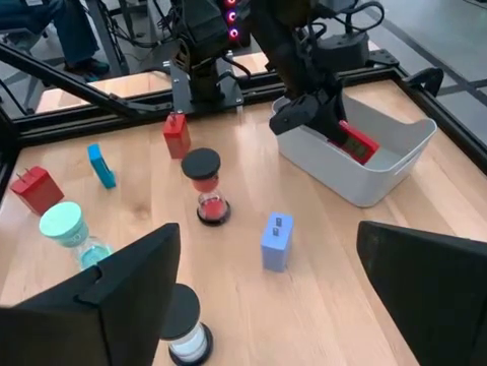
the black round cap seen at <201, 162> forward offset from the jaw tips along the approach axis: 27.4 cm
the black round cap seen at <201, 162> L-R distance from jaws: left by 5.9 cm
